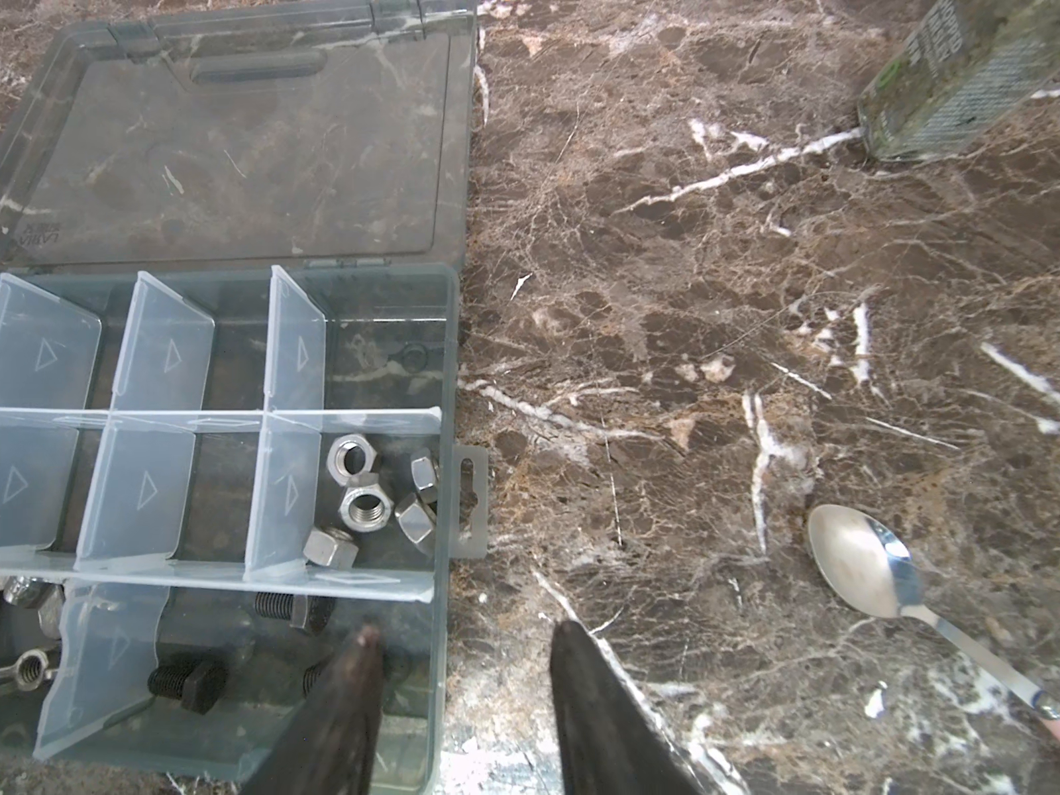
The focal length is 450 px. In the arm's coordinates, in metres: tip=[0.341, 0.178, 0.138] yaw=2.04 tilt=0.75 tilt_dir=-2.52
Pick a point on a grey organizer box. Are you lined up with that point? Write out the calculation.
Grey organizer box: at (152, 349)
Spot straight below the gripper: (499, 579)
Gap right in the image ≈ -0.161 m
Gap up in the image ≈ 0.100 m
Image right, in the arm's axes = (cos(yaw), sin(yaw)) = (cos(2.04), sin(2.04)) = (-0.452, 0.892)
Image up, in the arm's axes = (-sin(yaw), cos(yaw)) = (-0.892, -0.452)
Move = gap right × image right + gap up × image up = -0.161 × (-0.452, 0.892) + 0.100 × (-0.892, -0.452) = (-0.016, -0.189) m
New position = tip + move = (0.341, 0.178) + (-0.016, -0.189) = (0.325, -0.011) m
Distance to move = √((-0.016)² + (-0.189)²) = 0.190 m
Lined up (within 0.02 m)? 0.190 ≥ 0.02, so no
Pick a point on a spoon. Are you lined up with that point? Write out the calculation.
Spoon: at (862, 556)
Spot straight below the gripper: (499, 579)
Gap right in the image ≈ 0.154 m
Gap up in the image ≈ 0.010 m
Image right, in the arm's axes = (cos(yaw), sin(yaw)) = (cos(2.04), sin(2.04)) = (-0.452, 0.892)
Image up, in the arm's axes = (-sin(yaw), cos(yaw)) = (-0.892, -0.452)
Move = gap right × image right + gap up × image up = 0.154 × (-0.452, 0.892) + 0.010 × (-0.892, -0.452) = (-0.079, 0.133) m
New position = tip + move = (0.341, 0.178) + (-0.079, 0.133) = (0.262, 0.311) m
Distance to move = √((-0.079)² + 0.133²) = 0.155 m
Lined up (within 0.02 m)? 0.155 ≥ 0.02, so no
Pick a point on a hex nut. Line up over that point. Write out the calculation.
Hex nut: at (328, 548)
Spot straight below the gripper: (499, 579)
Gap right in the image ≈ -0.075 m
Gap up in the image ≈ 0.014 m
Image right, in the arm's axes = (cos(yaw), sin(yaw)) = (cos(2.04), sin(2.04)) = (-0.452, 0.892)
Image up, in the arm's axes = (-sin(yaw), cos(yaw)) = (-0.892, -0.452)
Move = gap right × image right + gap up × image up = -0.075 × (-0.452, 0.892) + 0.014 × (-0.892, -0.452) = (0.021, -0.073) m
New position = tip + move = (0.341, 0.178) + (0.021, -0.073) = (0.362, 0.105) m
Distance to move = √(0.021² + (-0.073)²) = 0.076 m
Lined up before the move (within 0.02 m)? 0.076 ≥ 0.02, so no
